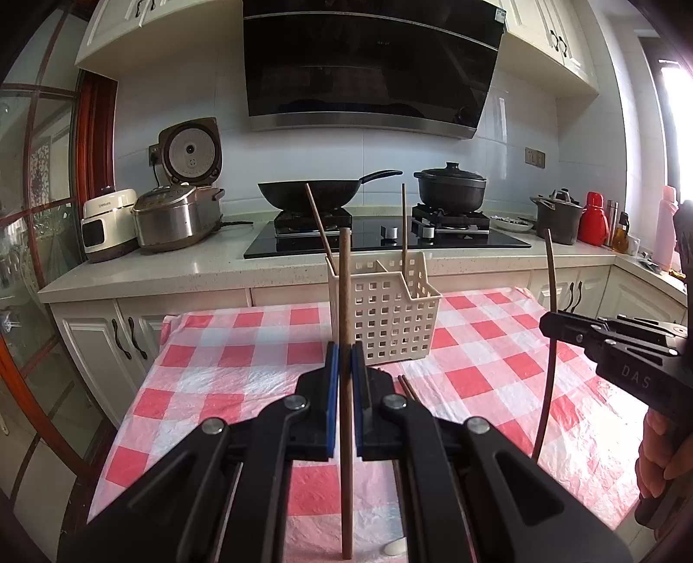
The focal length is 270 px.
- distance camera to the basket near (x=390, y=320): 35.1 cm
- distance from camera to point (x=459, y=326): 47.2 cm
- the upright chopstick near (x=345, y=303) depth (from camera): 14.1 cm
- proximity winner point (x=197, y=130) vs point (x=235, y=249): point (x=235, y=249)
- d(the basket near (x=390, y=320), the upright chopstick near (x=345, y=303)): 22.2 cm
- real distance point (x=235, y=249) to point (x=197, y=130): 54.4 cm
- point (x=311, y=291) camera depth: 55.5 cm
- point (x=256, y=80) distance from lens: 66.9 cm
